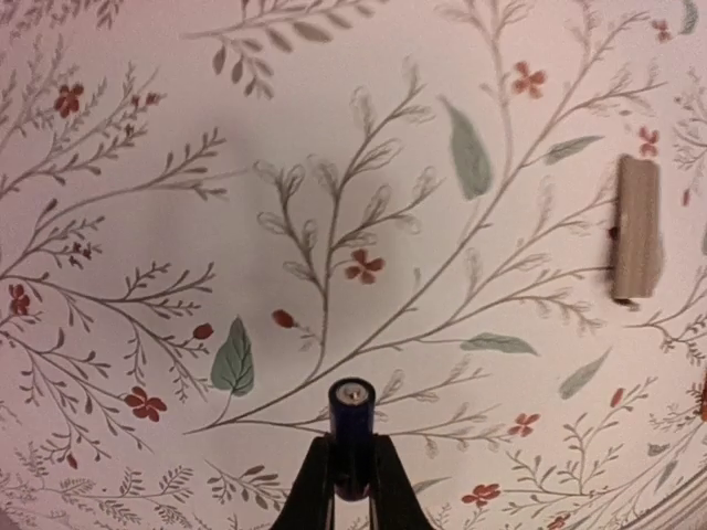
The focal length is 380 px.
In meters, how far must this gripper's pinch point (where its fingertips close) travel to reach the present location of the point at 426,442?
0.065

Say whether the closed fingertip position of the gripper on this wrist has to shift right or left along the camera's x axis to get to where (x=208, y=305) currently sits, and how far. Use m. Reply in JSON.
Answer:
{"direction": "left", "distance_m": 0.050}

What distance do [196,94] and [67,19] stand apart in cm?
7.2

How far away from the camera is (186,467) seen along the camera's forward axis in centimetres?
14.5

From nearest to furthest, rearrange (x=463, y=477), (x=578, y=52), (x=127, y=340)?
(x=578, y=52) → (x=127, y=340) → (x=463, y=477)

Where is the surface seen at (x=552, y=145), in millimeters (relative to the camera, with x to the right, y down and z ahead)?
(71, -40, 116)

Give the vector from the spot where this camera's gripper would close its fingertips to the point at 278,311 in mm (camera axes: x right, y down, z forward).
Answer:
(-25, -35, 35)

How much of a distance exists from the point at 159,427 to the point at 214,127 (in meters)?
0.125

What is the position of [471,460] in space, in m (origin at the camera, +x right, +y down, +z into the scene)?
(0.054, 0.091, 0.148)

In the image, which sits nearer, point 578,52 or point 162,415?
point 578,52

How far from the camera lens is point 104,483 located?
149mm

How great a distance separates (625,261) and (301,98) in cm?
13.6

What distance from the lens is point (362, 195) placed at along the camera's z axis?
119 mm

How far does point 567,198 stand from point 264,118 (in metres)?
0.109

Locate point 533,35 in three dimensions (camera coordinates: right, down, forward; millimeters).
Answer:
(64, -79, 106)

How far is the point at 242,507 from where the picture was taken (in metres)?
0.152

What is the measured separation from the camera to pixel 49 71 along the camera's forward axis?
3.98 inches

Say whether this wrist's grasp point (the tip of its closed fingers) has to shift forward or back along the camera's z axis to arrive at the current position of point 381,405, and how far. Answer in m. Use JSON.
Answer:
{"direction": "forward", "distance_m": 0.045}

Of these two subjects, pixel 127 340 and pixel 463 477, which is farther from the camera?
pixel 463 477

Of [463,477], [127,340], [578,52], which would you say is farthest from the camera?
[463,477]

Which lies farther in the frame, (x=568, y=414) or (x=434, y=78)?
(x=568, y=414)

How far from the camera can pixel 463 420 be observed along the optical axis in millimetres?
142

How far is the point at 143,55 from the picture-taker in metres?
0.104

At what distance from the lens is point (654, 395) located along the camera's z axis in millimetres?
147

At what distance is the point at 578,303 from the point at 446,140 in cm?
8.3

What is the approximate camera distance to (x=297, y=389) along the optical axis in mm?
135

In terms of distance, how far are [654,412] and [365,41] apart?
23.0 cm
